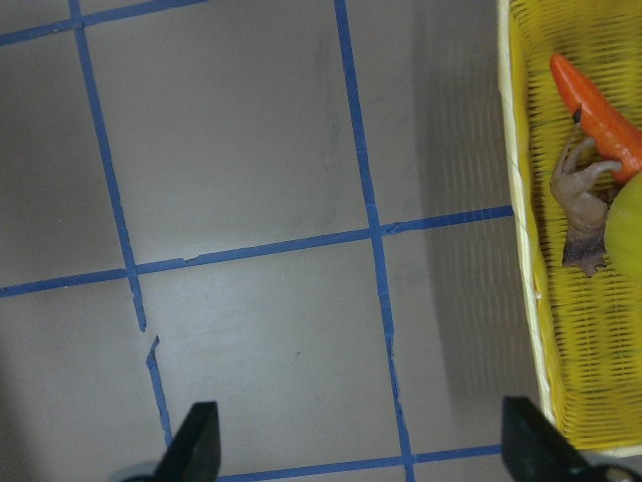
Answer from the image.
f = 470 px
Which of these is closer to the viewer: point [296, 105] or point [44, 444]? point [296, 105]
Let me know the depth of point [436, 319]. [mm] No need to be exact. 452 millimeters
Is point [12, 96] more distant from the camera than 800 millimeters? no
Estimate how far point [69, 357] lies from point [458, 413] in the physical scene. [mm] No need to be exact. 406 millimeters
